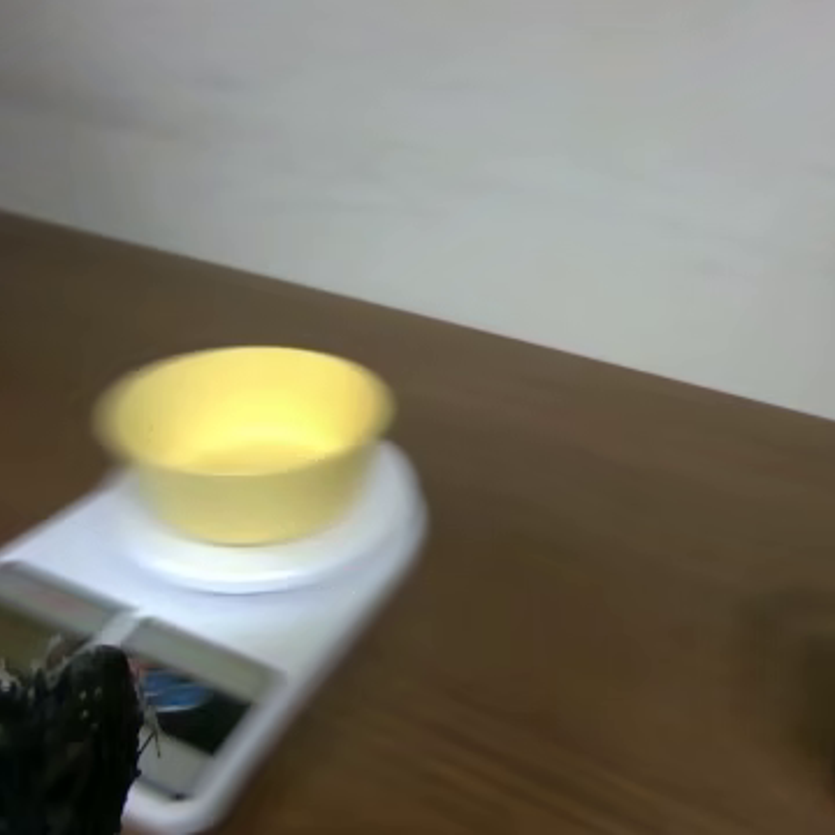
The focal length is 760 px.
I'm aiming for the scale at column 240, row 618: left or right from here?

Left

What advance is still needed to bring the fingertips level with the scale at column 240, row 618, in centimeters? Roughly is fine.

~17cm

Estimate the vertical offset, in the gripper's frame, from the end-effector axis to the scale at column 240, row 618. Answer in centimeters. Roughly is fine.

13cm down

